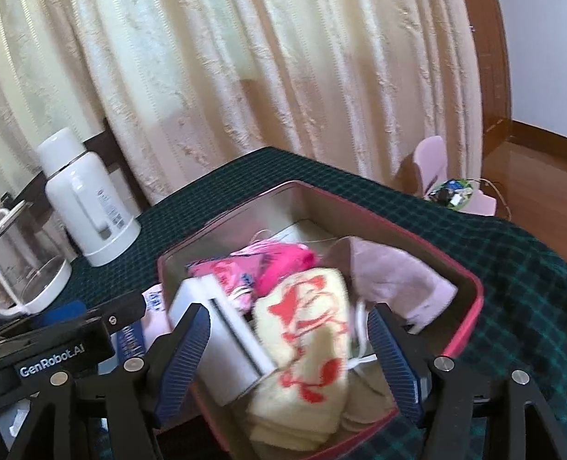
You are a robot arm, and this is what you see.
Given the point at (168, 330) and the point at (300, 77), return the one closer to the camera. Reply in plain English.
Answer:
The point at (168, 330) is closer to the camera.
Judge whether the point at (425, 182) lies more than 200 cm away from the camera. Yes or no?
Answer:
no
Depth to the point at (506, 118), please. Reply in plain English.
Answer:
Somewhere near 161 cm.
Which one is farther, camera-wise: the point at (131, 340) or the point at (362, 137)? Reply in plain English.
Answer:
The point at (362, 137), by depth.
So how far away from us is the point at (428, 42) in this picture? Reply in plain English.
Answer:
Close to 81 cm.
